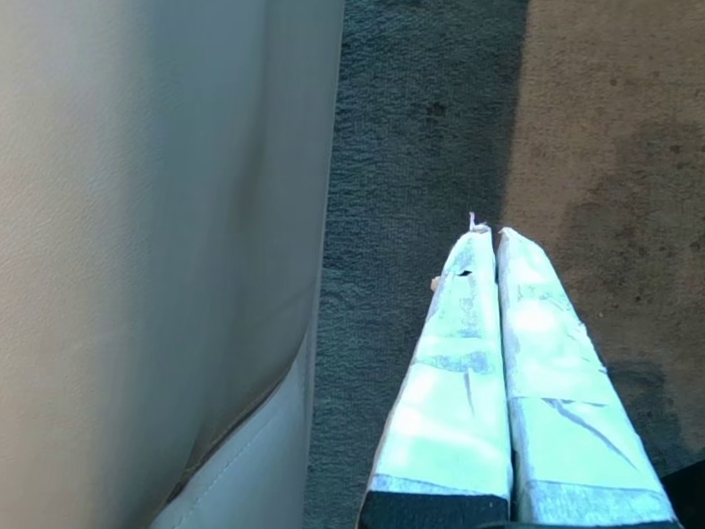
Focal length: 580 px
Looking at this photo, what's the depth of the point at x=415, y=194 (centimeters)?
Maybe 52.2 cm.

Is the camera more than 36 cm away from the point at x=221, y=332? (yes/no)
No

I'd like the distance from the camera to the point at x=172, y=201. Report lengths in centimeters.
That's 14.2 cm.

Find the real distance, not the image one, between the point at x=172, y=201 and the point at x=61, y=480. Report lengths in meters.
It comes to 0.065 m.

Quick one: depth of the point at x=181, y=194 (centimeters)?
I'd say 14.5 cm.

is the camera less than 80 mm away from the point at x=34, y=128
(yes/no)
No

